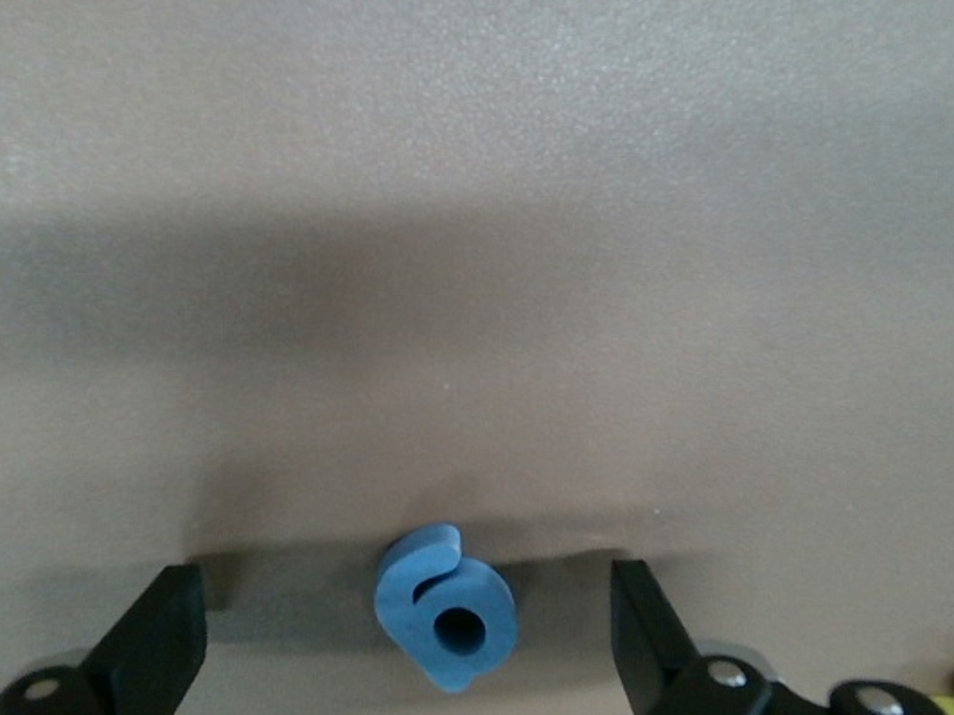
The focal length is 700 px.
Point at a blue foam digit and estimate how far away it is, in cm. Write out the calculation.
Location: (446, 608)
Opposite edges: (392, 548), (498, 666)
Size in the image = sqrt((498 - 392)^2 + (666 - 548)^2) = 159 px
Actual size ≈ 3.3 cm
Distance = focal length * actual size / size in the image = 700 * 3.3 / 159 = 14.5 cm
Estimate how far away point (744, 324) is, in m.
0.135
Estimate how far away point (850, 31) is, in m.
0.124
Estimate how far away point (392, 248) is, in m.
0.131
